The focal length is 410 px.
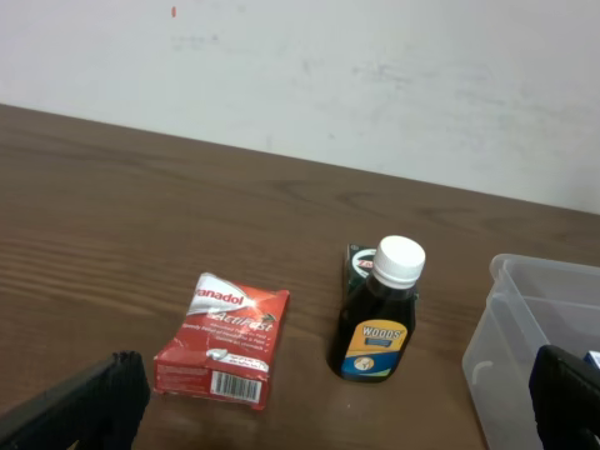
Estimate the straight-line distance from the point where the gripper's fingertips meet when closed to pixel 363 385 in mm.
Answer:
217

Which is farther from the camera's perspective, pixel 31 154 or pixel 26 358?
pixel 31 154

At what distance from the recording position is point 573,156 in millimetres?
568

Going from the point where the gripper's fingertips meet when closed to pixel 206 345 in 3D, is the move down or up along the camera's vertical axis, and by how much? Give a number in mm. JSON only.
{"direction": "down", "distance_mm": 41}

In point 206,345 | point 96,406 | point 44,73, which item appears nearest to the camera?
point 96,406

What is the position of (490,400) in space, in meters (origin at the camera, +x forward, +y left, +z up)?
(0.264, -0.129, -0.119)

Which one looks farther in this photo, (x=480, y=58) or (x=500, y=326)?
(x=480, y=58)

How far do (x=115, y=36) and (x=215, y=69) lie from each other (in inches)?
5.10

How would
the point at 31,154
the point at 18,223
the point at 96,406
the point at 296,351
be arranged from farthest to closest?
the point at 31,154 > the point at 18,223 > the point at 296,351 > the point at 96,406

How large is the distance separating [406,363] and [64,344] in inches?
9.75

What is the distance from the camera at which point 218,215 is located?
0.450 m

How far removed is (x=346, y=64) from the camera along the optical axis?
0.528 m

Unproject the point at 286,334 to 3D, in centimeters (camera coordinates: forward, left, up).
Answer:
(32.3, 1.0, -8.7)

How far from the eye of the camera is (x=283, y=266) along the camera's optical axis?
1.291ft

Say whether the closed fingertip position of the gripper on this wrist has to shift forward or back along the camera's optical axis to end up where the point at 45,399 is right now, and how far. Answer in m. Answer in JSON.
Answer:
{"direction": "back", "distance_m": 0.023}

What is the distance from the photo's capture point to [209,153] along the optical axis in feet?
1.894

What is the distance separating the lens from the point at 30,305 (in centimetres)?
31.0

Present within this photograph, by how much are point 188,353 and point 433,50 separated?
463 mm

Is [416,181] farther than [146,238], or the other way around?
[416,181]

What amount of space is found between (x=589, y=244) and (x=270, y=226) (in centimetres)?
44.6

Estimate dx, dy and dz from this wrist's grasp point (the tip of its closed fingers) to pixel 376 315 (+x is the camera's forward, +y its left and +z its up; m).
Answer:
(0.161, -0.043, -0.024)

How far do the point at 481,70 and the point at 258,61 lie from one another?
0.294 meters

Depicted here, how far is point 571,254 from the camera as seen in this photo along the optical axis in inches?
19.83

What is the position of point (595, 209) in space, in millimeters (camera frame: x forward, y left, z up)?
(612, -473, 25)

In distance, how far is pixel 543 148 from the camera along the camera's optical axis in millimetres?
565

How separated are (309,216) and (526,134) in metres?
0.345

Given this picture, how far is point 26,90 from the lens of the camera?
586 millimetres
